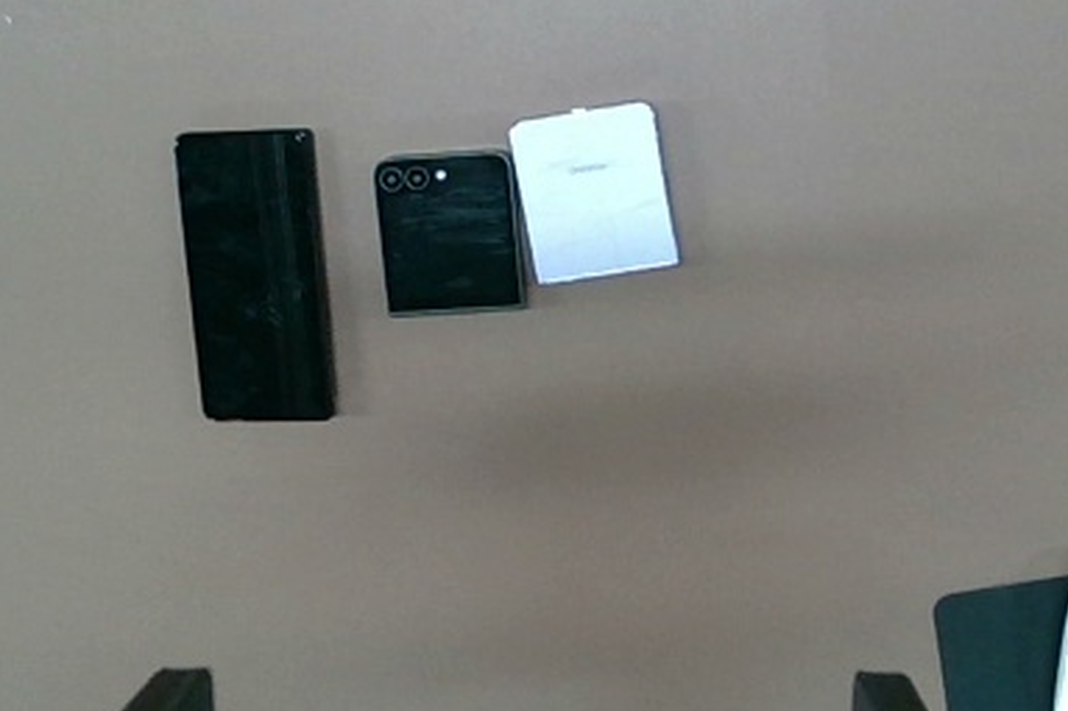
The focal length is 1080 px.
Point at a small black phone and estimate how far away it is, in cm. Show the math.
Location: (447, 213)
Edge pixels: (441, 154), (457, 310)
Size in pixels = sqrt((457 - 441)^2 + (310 - 154)^2) = 157 px
Real size ≈ 8.1 cm
Depth = focal length * real size / size in pixels = 1080 * 8.1 / 157 = 55.7 cm
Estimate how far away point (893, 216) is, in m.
0.557
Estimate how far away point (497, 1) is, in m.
0.543
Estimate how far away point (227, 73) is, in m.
0.557
